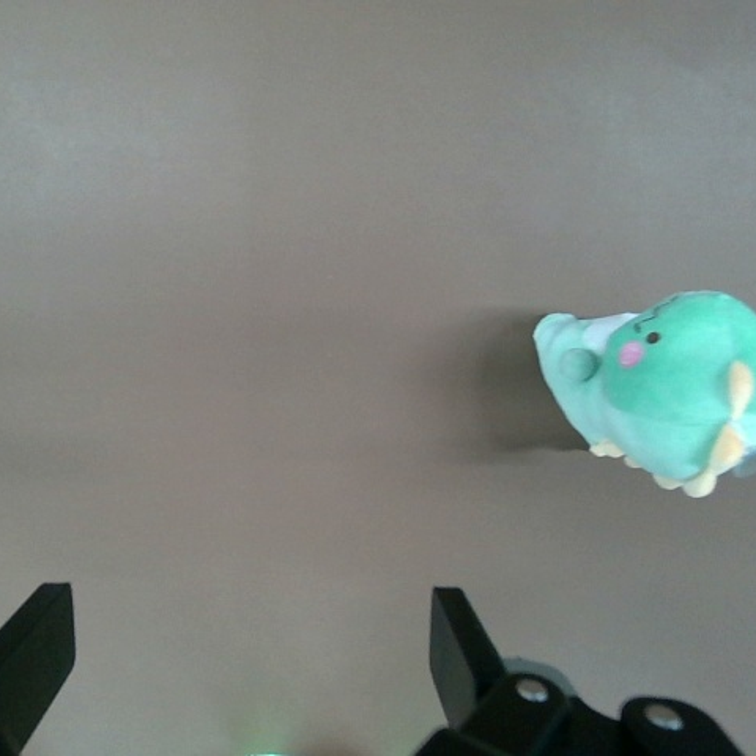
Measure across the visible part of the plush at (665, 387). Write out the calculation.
Physical size ≈ 12.6 cm
Edges: (653, 307), (682, 490)
Size in the image = √((682 − 653)² + (490 − 307)²) = 185 px
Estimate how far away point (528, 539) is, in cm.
58.9
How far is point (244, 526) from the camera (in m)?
0.597
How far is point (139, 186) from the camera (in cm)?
51.9
